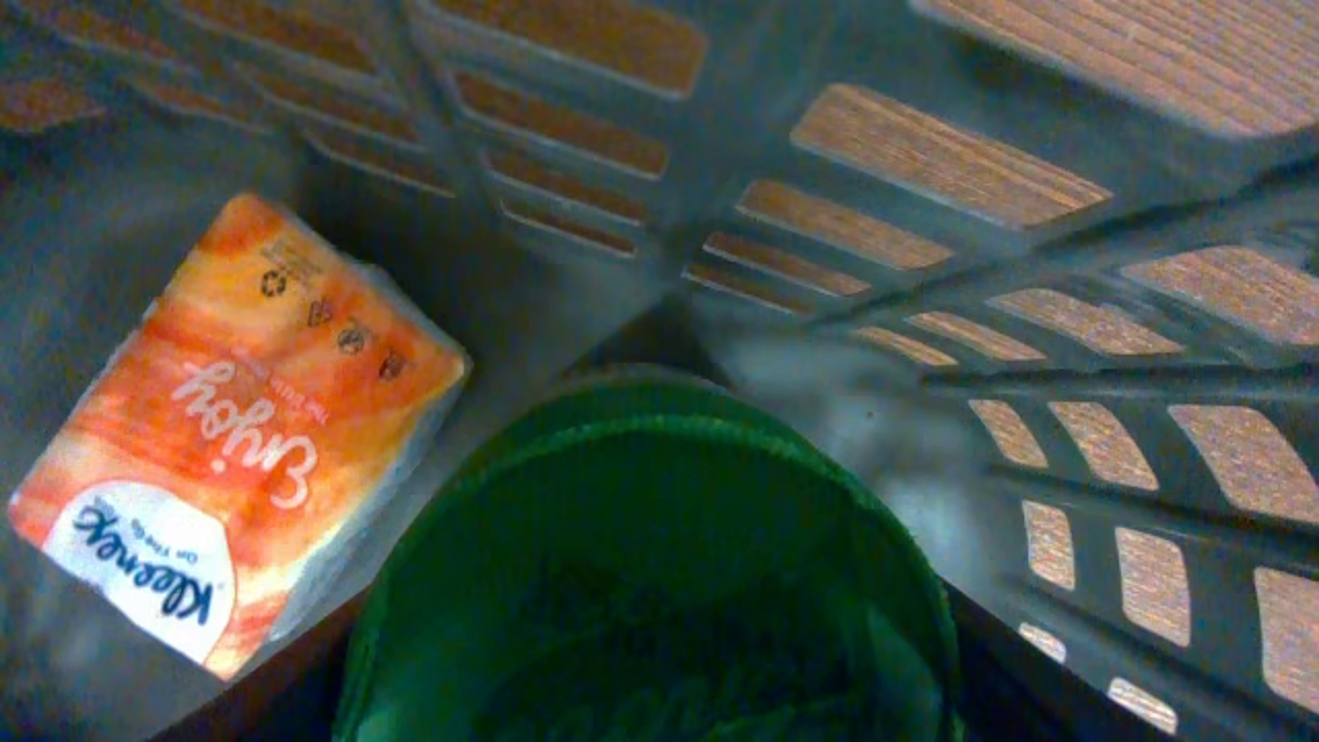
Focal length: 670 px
To slide the orange packet at (244, 433) toward the green lid, which way should I push it, left or right, from the camera's view?
right
As a shutter curtain closes across the frame starting from the right, which is hidden last, the orange packet at (244, 433) or the green lid?
the orange packet
If both were the same real size, which would look smaller in the photo: the green lid or the orange packet at (244, 433)?
the orange packet
